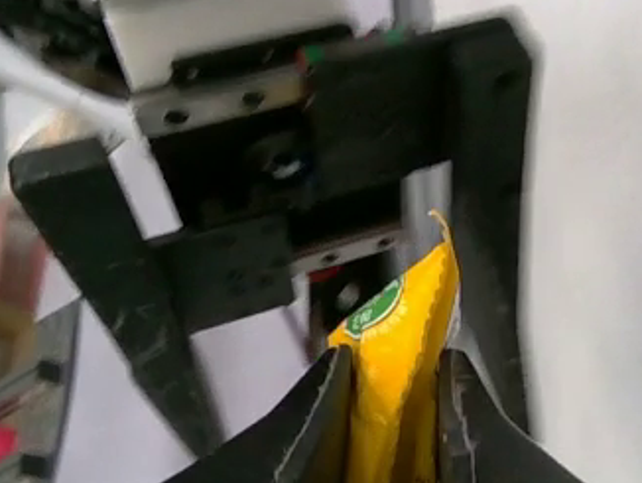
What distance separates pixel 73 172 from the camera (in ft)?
0.605

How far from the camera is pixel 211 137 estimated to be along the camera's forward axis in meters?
0.211

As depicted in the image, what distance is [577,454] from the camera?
1.344ft

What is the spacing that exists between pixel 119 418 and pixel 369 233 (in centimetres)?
61.2

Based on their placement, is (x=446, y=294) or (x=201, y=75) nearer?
(x=446, y=294)

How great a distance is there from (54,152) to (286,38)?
2.40 inches

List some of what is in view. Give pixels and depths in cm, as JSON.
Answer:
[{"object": "packet", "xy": [392, 405], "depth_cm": 12.7}]

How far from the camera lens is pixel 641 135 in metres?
0.458

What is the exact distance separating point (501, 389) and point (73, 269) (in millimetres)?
123

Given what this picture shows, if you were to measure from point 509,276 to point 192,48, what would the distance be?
0.103 meters

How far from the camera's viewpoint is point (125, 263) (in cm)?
20.0

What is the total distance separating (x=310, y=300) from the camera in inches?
24.94

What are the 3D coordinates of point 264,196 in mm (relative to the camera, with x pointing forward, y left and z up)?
(232, 16, 13)

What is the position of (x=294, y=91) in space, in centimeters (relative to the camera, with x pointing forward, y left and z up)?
(20.3, 0.6, 3.8)

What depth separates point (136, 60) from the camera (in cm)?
19.3

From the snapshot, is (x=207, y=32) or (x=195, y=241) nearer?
(x=207, y=32)

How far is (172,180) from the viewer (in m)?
0.218

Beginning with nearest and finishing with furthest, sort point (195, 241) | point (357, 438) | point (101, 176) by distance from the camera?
point (357, 438) < point (101, 176) < point (195, 241)
